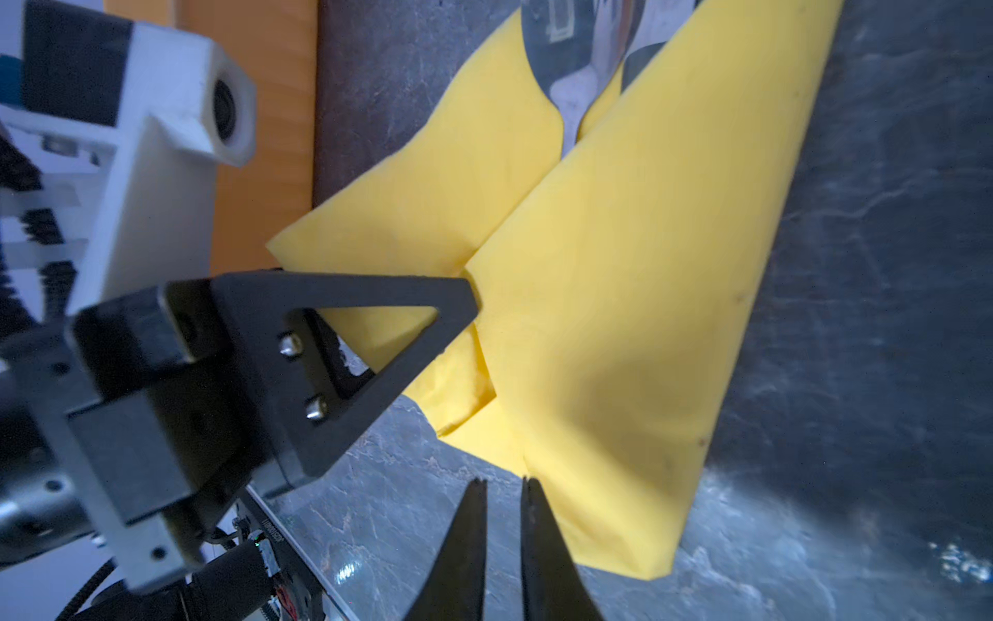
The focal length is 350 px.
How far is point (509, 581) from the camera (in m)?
0.164
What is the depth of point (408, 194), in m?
0.129
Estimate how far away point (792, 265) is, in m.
0.086
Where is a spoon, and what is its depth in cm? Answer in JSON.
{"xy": [577, 33], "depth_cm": 10.9}
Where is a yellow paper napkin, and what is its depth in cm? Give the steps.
Pixel: (608, 249)
Endpoints: (364, 175), (753, 294)
Size in the image = √((753 - 364)² + (294 - 175)²) = 407 px
Real size ≈ 12.8 cm
Depth = focal length × real size / size in the image = 350 × 12.8 / 407 = 11.0 cm
